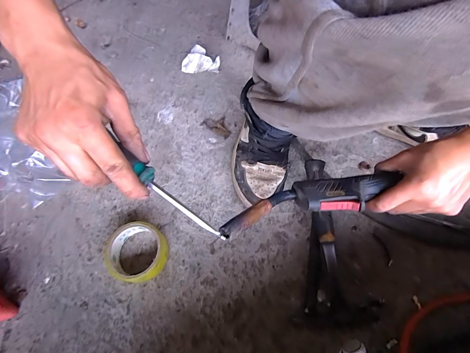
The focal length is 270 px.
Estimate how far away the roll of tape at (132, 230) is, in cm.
46.3
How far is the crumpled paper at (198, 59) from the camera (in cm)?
65.6
